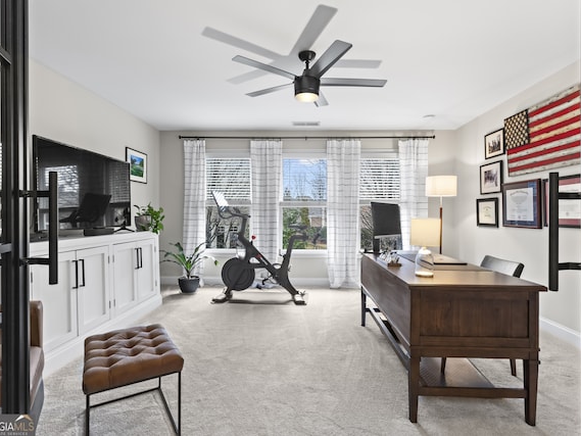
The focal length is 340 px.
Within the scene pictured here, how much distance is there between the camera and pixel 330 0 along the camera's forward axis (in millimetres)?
2105

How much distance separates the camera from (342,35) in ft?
8.22

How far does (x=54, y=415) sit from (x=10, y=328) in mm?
1384

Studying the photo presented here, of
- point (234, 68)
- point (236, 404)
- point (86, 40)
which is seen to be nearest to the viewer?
point (236, 404)

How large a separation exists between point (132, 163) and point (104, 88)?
1.15 m

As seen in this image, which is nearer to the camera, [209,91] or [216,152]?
[209,91]

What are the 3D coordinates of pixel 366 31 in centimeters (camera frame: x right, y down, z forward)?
(55, -136, 244)

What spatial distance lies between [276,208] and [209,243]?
1.24 meters

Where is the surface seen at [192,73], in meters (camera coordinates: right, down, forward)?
(-0.91, -1.35, 3.17)

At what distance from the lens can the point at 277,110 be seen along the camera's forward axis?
427 cm

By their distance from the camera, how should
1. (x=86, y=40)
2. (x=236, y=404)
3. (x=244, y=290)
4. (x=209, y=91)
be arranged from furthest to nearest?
(x=244, y=290) > (x=209, y=91) > (x=86, y=40) > (x=236, y=404)

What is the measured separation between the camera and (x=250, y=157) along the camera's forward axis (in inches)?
208

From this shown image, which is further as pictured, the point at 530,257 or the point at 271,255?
the point at 271,255

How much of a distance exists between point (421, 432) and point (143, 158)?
455 cm

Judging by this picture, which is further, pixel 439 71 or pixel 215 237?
pixel 215 237

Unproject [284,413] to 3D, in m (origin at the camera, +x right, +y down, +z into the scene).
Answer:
(-0.03, 1.13, 1.96)

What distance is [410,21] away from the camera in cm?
232

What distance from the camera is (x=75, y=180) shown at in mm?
3116

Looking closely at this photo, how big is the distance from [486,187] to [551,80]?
1440 mm

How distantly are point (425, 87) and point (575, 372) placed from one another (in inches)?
109

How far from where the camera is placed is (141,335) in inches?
79.1

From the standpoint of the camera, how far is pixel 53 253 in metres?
1.07

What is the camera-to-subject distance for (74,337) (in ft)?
8.94
